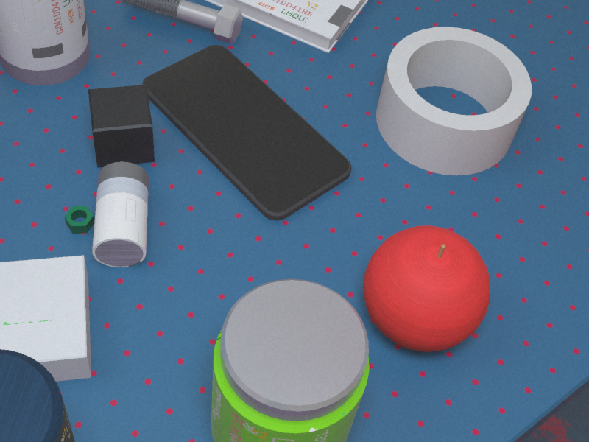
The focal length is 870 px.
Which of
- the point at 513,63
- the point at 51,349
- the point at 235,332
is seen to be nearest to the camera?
the point at 235,332

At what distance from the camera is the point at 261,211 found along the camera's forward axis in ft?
1.923

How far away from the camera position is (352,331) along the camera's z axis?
0.421 m

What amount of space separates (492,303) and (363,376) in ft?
0.552

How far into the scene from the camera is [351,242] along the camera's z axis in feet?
1.910

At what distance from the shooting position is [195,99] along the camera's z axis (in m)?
0.636

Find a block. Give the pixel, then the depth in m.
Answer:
(121, 124), 0.573 m

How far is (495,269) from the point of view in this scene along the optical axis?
1.902 feet

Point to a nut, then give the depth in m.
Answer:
(79, 214), 0.571 m

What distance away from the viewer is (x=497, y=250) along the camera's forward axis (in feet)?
1.935

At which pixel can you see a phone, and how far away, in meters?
[247, 131], 0.622 meters

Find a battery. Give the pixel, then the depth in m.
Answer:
(121, 215), 0.538 m

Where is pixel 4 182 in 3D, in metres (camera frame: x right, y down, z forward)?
(-0.196, -0.026, 0.585)

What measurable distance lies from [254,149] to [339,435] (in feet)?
0.791

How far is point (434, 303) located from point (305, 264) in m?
0.110

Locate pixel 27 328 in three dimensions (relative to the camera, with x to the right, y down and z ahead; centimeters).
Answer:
(-15.2, 6.1, 49.2)

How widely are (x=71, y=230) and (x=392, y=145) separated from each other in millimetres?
236

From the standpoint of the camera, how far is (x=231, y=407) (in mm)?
415

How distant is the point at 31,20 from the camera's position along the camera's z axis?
592 millimetres

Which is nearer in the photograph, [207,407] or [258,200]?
[207,407]

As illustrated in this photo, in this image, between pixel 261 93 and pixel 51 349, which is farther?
pixel 261 93
